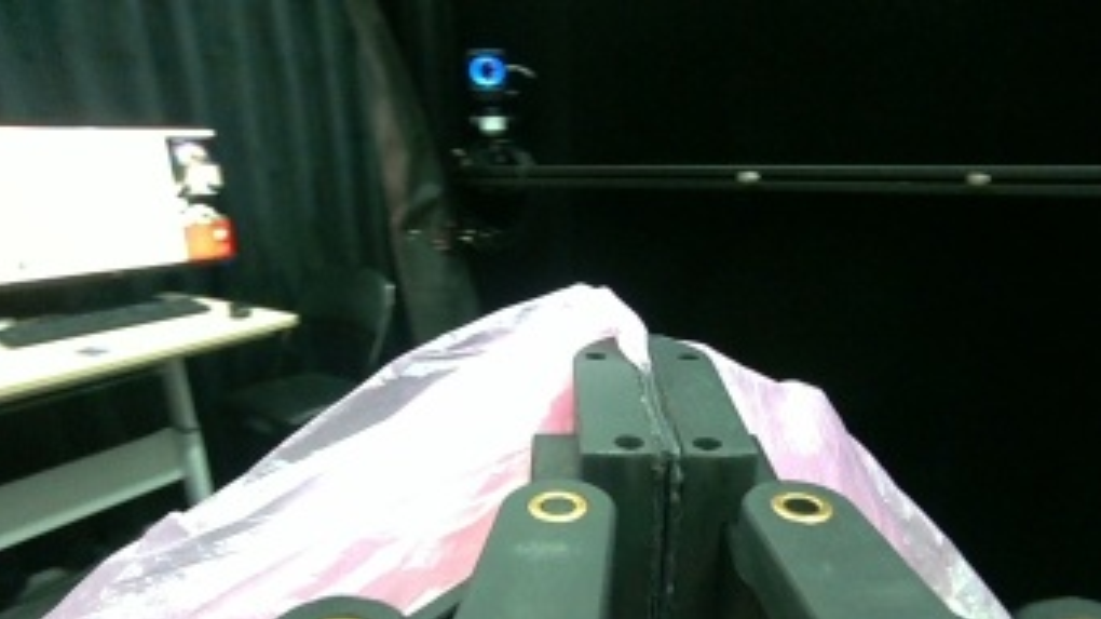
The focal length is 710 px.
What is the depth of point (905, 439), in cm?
116.0
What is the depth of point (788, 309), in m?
1.215
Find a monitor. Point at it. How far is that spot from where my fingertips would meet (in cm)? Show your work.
Where the fingertips would meet: at (642, 402), depth ≈ 11.2 cm
Monitor: at (66, 202), depth ≈ 167.6 cm
Forward = object depth - fingertip depth = 167.6 - 11.2 = 156.4 cm
Right of the fingertips ≈ -124.4 cm
Down from the fingertips ≈ -45.2 cm
Distance = √(forward² + right² + down²) = √(156.4² + (-124.4)² + (-45.2)²) = 204.9 cm
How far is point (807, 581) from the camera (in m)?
0.063
